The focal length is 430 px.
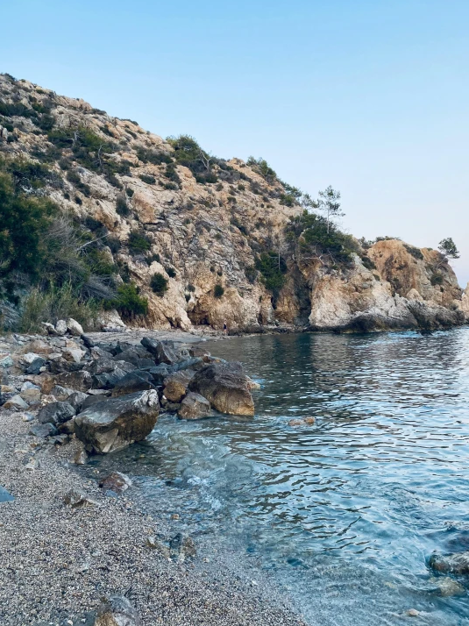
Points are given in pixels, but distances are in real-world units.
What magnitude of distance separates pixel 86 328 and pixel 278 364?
15684 mm

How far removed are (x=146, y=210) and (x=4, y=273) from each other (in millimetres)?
28704

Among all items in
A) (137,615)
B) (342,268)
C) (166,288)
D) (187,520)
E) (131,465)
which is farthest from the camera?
(342,268)

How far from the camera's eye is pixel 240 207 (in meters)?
66.4

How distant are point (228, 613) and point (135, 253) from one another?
153 ft

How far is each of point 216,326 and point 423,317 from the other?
85.2 feet

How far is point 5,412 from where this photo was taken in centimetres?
1216

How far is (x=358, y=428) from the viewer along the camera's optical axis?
12241mm

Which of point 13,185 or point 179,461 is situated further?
point 13,185

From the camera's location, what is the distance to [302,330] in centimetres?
5665

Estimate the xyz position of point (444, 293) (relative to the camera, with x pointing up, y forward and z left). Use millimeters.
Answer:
(3127, 68207, -33089)

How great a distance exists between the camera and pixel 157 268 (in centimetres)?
4877

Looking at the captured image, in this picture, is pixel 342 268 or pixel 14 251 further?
pixel 342 268

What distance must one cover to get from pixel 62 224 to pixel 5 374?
21106mm

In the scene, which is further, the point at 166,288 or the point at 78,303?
the point at 166,288

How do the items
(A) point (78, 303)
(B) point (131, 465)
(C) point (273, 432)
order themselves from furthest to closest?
(A) point (78, 303), (C) point (273, 432), (B) point (131, 465)

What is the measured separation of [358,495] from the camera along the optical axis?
25.5 feet

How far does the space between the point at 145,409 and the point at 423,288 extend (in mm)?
63970

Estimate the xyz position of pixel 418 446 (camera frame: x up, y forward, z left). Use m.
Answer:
(-3.23, 10.47, -4.46)

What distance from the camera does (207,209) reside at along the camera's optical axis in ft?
202

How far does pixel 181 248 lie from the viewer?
5476 centimetres

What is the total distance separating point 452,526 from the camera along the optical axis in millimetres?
6613

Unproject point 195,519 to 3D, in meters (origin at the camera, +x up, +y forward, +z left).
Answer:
(-3.26, 6.85, 0.61)
